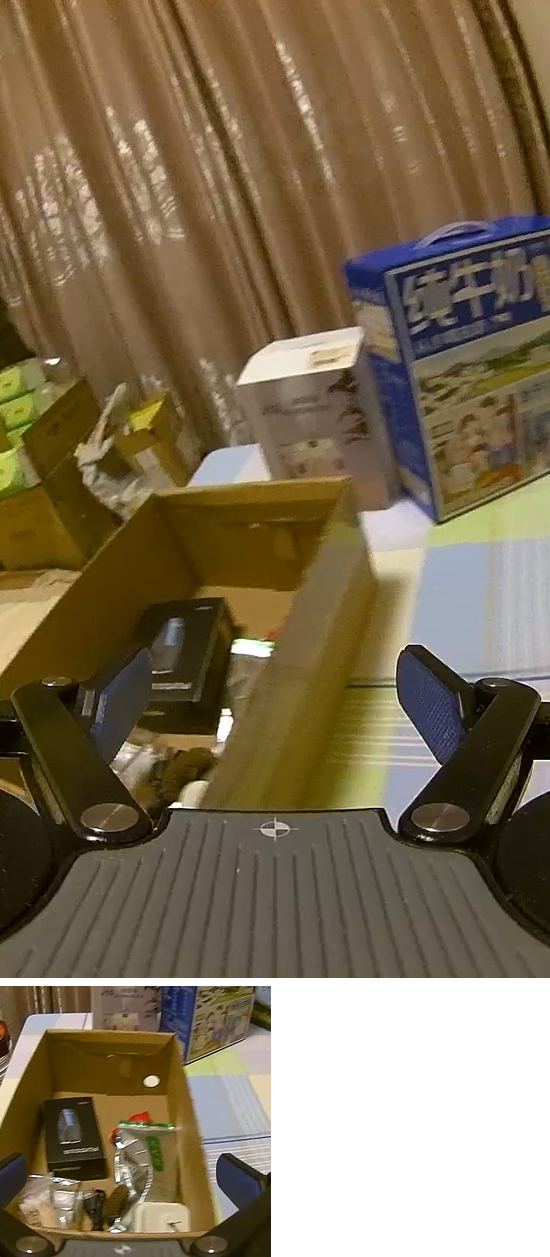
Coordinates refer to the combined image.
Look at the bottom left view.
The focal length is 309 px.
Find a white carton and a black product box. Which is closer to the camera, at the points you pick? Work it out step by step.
White carton: at (127, 994), depth ≈ 58.0 cm
Black product box: at (75, 1138), depth ≈ 41.7 cm
Comparison: 41.7 < 58.0
Answer: black product box
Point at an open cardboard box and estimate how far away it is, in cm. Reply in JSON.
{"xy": [106, 1052], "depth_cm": 50.7}
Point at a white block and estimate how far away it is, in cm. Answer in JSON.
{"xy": [162, 1216], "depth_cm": 31.7}
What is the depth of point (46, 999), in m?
1.64
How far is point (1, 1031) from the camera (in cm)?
119.3
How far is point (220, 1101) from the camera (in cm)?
56.0
